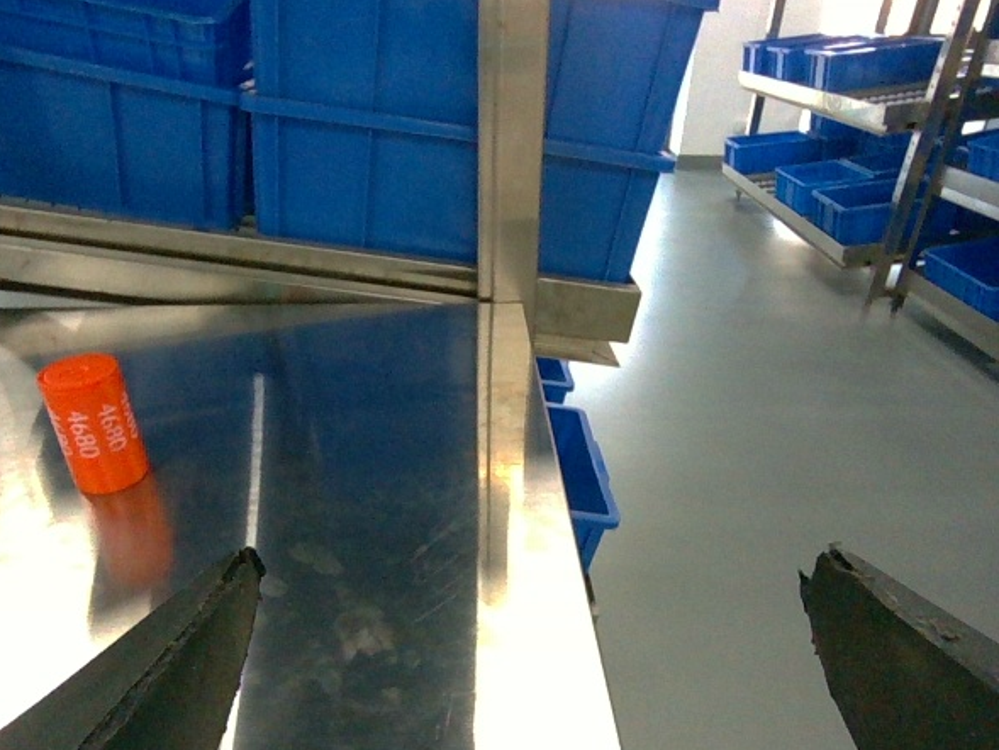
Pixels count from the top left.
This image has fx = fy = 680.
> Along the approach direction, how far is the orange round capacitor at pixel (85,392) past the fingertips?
29.0 cm.
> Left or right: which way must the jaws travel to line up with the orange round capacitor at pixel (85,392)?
Left.
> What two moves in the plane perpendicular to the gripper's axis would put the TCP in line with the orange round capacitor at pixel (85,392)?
24.9 cm left, 12.8 cm down.
